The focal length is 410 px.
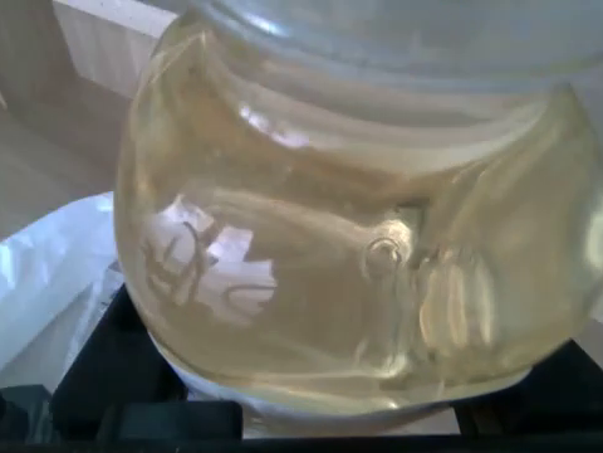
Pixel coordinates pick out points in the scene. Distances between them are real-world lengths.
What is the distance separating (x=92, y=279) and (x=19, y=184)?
249mm

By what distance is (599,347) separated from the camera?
0.438 metres

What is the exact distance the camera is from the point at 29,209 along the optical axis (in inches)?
20.92

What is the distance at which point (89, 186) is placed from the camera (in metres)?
0.571

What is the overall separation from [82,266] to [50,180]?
22.5 centimetres

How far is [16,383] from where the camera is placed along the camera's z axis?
36.8 centimetres

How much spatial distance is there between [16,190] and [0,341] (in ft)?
0.897

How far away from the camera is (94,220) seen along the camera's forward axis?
0.422 metres

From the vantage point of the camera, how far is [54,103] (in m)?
0.715

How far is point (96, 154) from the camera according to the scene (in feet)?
2.046

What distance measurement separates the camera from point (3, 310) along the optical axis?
375 millimetres

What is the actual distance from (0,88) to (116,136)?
8.33 inches

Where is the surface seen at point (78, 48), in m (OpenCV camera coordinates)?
(-0.402, -0.322, 0.701)

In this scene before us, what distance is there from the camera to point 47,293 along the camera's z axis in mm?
403

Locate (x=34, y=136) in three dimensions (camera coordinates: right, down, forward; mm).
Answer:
(-448, -151, 647)

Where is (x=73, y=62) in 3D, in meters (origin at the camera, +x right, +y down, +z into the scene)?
(-0.418, -0.301, 0.711)
